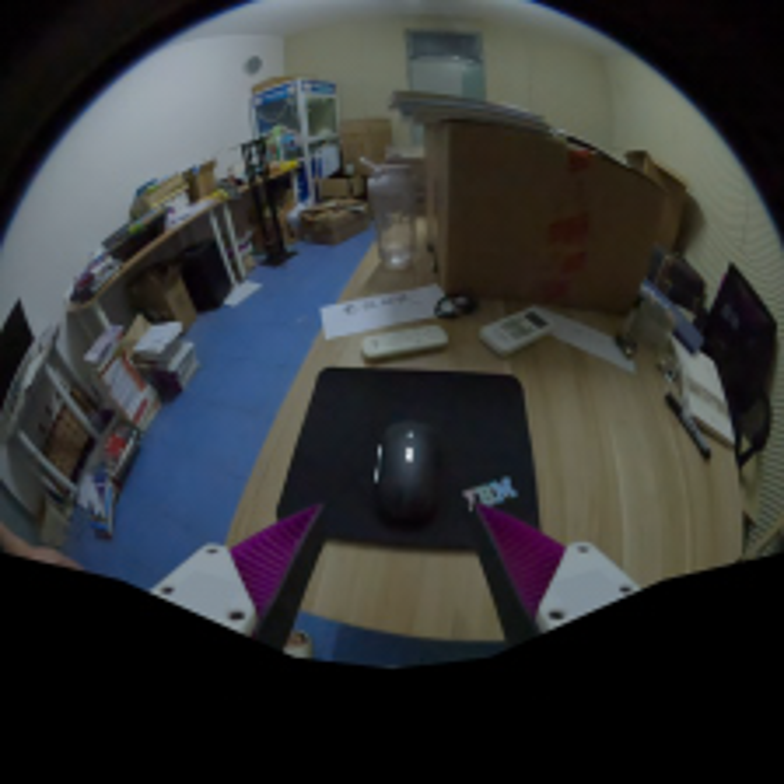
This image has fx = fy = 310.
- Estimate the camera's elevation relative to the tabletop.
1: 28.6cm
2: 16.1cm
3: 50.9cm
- 1: 28.6cm
